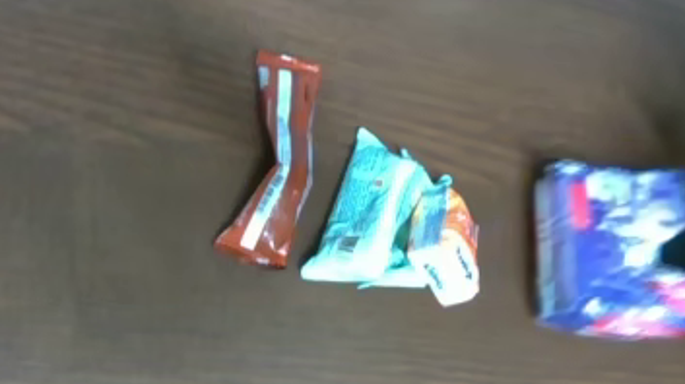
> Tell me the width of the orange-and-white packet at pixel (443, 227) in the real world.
0.047 metres
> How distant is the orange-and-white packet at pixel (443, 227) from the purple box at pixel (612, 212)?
0.142 metres
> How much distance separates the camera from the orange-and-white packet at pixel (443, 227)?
0.432 metres
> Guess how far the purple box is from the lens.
0.478 metres
